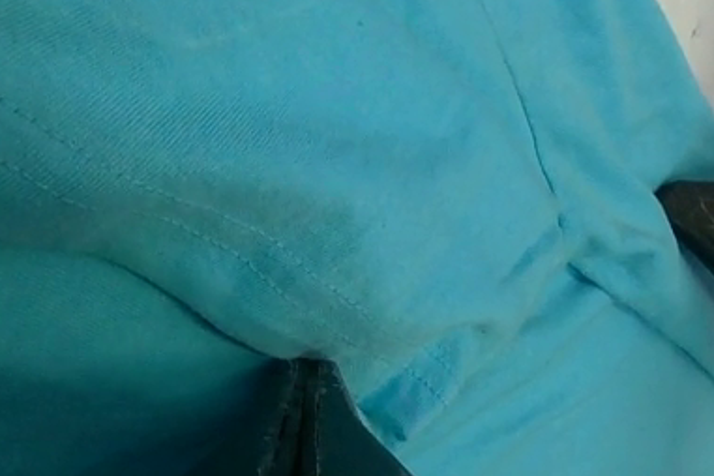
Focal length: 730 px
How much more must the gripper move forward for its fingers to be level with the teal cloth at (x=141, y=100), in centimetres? 0.6
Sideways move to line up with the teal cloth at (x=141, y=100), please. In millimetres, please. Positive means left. +22
